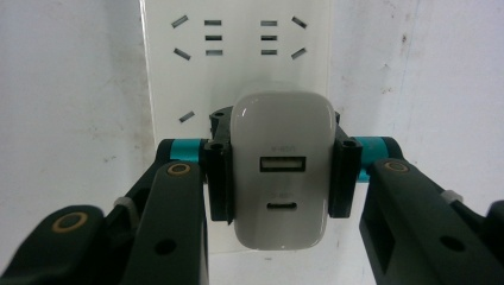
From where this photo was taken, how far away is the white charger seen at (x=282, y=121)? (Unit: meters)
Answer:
About 0.080 m.
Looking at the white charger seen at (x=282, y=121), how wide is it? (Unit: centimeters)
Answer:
About 3.1 cm.
